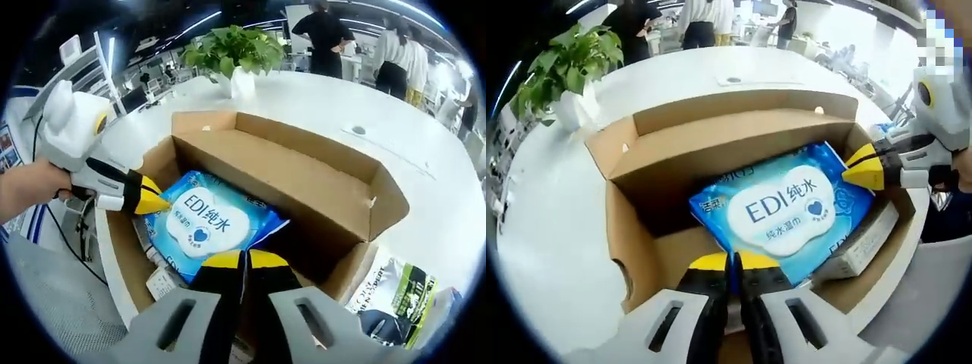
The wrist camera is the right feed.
Question: The spot at pixel column 708, row 61 further away than the open cardboard shoe box seen at column 638, row 228? Return a boolean.
Answer: true

Question: The spot at pixel column 764, row 218 further away than the spot at pixel column 685, row 278? Return a boolean.
Answer: true

Question: The spot at pixel column 733, row 241 further away than the spot at pixel column 670, row 61? Return a boolean.
Answer: false

Question: The spot at pixel column 772, row 244 further away than the spot at pixel column 689, row 89? Return a boolean.
Answer: false

Question: how far the open cardboard shoe box seen at column 638, row 228 from the spot at pixel column 670, row 61
Answer: Estimated: 70.9 centimetres.

Question: Q: distance between the spot at pixel column 685, row 278 and the spot at pixel column 772, row 244?
Answer: 7.1 centimetres

